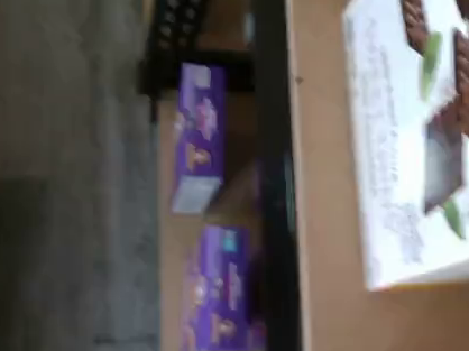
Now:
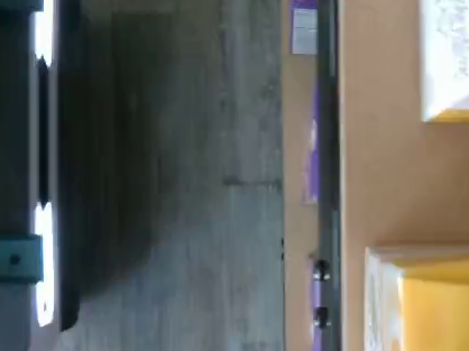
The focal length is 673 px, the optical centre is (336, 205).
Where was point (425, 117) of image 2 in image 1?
[371, 287]
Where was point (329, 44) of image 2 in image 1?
[284, 229]
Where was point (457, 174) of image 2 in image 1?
[396, 331]
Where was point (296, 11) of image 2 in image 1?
[185, 178]
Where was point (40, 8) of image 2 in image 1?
out of view
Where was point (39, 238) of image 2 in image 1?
out of view
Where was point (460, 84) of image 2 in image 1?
[412, 268]
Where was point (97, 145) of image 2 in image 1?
out of view
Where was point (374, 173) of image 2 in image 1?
[335, 333]
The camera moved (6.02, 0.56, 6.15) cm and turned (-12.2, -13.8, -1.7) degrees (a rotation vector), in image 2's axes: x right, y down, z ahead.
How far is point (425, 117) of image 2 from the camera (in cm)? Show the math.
In image 1: (371, 287)
Lens distortion: small
With the camera's turn undone = (371, 287) rotated by (12.2, 13.8, 1.7) degrees = (539, 146)
Disparity in x = 539 − 425 = 114 px
Pixels from centre = 539 − 336 = 203 px
Depth = (focal length × move right − pixels from centre × move ahead) ÷ disparity = (673 × 6.02 − 203 × 6.15) ÷ 114 = (4051.46 − 1248.45) ÷ 114 = 2803.01 ÷ 114 = 24.6 cm
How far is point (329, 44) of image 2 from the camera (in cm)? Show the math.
In image 1: (284, 229)
Lens distortion: small
With the camera's turn undone = (284, 229) rotated by (12.2, 13.8, 1.7) degrees = (450, 84)
Disparity in x = 450 − 329 = 121 px
Pixels from centre = 450 − 336 = 114 px
Depth = (focal length × move right − pixels from centre × move ahead) ÷ disparity = (673 × 6.02 − 114 × 6.15) ÷ 121 = (4051.46 − 701.1) ÷ 121 = 3350.36 ÷ 121 = 27.7 cm
